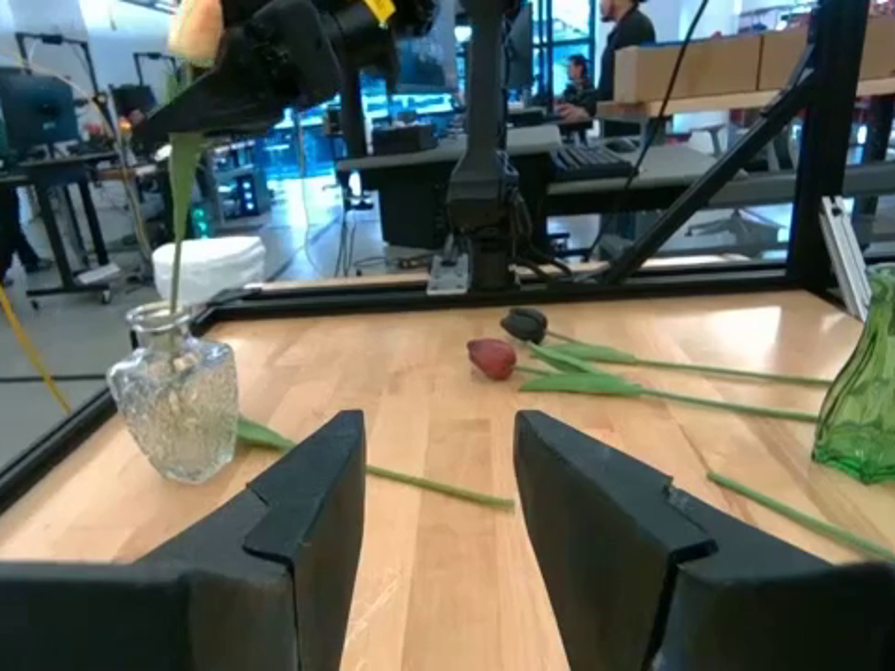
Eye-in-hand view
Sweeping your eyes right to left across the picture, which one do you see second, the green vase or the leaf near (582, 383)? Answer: the leaf
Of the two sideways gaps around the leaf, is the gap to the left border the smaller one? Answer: no
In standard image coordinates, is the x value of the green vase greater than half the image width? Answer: yes
